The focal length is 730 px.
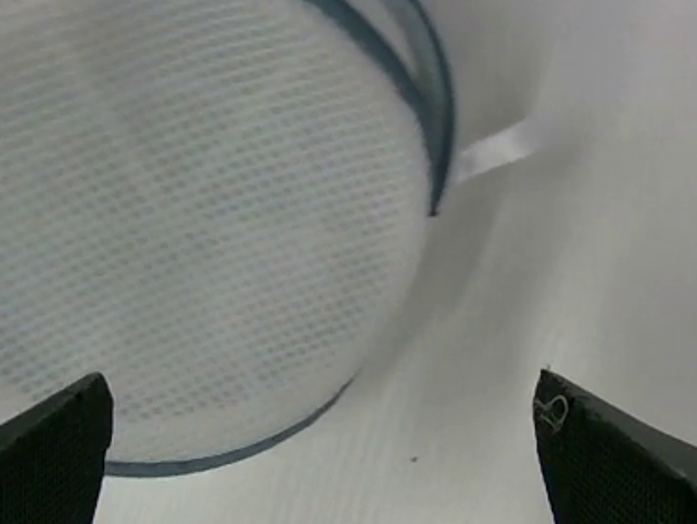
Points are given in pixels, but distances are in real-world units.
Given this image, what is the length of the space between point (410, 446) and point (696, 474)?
0.652 ft

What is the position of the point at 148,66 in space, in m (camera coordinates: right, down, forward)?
(-0.050, -0.049, 0.181)

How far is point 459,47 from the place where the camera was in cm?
28.1

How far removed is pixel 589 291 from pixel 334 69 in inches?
5.65

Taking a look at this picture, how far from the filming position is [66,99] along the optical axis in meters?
0.18

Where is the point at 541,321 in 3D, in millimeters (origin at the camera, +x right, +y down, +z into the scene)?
(73, 23, 278)

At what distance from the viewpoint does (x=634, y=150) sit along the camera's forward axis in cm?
27.3

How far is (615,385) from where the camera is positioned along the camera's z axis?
0.28 m

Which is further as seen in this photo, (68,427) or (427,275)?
(427,275)

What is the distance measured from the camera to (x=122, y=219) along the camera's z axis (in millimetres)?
193

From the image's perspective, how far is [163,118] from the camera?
18.6cm

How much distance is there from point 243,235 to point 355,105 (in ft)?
0.15

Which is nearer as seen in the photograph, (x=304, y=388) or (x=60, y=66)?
(x=60, y=66)

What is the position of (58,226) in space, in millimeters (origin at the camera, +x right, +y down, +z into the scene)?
(-77, -9, 192)

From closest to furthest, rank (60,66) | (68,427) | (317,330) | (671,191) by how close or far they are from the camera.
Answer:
(68,427) < (60,66) < (317,330) < (671,191)

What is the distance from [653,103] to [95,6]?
0.651 feet

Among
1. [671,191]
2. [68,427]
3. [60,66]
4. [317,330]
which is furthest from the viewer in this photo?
[671,191]

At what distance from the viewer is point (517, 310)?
279 mm

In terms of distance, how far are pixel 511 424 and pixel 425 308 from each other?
55mm

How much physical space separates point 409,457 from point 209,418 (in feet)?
0.34

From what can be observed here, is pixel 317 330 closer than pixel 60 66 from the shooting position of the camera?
No

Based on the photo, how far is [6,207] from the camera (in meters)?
0.19

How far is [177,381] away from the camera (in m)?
0.21
